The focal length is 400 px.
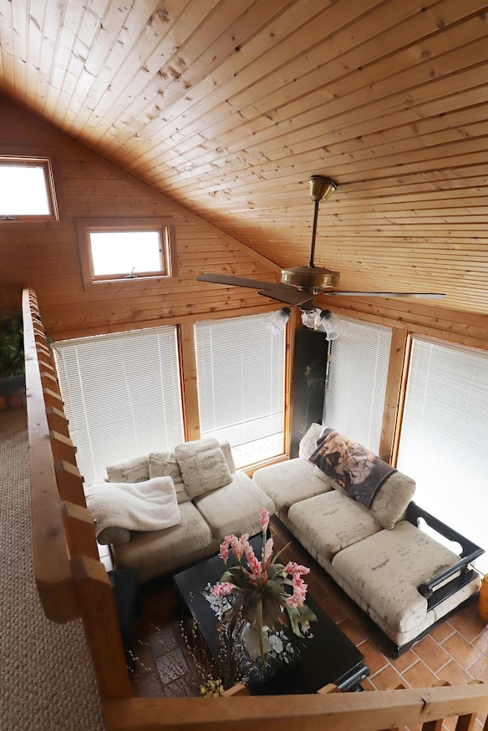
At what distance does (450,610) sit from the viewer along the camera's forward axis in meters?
3.38

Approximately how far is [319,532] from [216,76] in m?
3.54

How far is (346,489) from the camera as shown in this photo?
4.16 metres

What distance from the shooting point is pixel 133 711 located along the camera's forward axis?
62 centimetres

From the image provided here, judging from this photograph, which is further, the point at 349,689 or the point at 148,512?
the point at 148,512

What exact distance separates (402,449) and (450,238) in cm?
272

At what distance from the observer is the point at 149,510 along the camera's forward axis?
3721 mm

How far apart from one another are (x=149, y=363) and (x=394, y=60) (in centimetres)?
367

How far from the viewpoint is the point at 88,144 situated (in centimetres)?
339

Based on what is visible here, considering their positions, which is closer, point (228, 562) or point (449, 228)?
point (449, 228)

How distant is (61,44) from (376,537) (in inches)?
161

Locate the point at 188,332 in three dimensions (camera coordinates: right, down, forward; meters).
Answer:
(-0.64, -0.38, 4.55)

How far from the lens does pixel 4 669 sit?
1.11m

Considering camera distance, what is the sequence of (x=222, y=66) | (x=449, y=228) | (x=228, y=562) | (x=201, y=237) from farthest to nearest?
(x=201, y=237), (x=228, y=562), (x=449, y=228), (x=222, y=66)

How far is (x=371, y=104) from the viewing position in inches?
58.8

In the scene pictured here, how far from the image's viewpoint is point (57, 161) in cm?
338

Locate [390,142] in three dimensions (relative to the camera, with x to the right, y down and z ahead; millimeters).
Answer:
(624, -952, 1677)

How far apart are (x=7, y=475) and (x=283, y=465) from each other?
3208 mm

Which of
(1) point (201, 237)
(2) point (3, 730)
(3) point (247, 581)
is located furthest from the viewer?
(1) point (201, 237)

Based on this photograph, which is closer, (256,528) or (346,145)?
(346,145)

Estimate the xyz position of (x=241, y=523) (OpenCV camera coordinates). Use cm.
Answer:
(-3, 151, 387)

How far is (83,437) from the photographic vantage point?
4280 millimetres

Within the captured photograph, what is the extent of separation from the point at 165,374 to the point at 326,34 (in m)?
3.73
